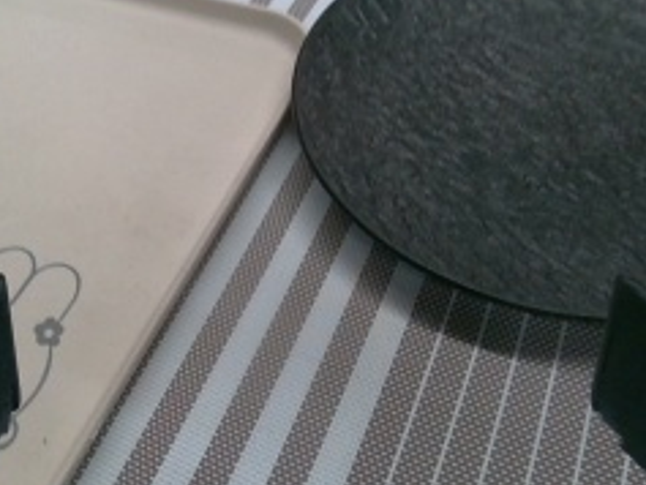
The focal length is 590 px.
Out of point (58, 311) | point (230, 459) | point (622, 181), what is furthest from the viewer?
point (622, 181)

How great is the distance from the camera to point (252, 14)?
0.302 metres

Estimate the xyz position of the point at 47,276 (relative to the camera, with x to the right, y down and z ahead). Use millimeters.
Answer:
(-111, 14, 227)

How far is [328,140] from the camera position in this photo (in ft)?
0.791

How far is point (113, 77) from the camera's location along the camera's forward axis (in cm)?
28.9

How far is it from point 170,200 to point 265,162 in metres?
0.045

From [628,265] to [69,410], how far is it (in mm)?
202

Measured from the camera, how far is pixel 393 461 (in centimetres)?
19.5

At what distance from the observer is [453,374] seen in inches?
8.31

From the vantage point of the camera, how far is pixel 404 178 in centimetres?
23.9

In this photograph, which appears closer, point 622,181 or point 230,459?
point 230,459

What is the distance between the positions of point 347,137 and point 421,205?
0.138 feet

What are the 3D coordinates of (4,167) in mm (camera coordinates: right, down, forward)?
(-146, -35, 257)

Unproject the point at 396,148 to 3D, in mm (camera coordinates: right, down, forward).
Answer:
(29, -38, 247)

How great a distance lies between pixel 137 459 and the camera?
0.627ft

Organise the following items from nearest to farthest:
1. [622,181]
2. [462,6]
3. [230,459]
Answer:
[230,459]
[622,181]
[462,6]

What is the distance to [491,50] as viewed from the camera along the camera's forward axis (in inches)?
11.09

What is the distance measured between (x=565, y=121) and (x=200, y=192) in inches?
6.11

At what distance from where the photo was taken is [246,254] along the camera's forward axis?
0.236 metres

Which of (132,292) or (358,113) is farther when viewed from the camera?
(358,113)

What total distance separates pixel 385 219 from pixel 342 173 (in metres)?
0.026

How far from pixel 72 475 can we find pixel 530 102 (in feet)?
0.762

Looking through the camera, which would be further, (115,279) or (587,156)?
(587,156)
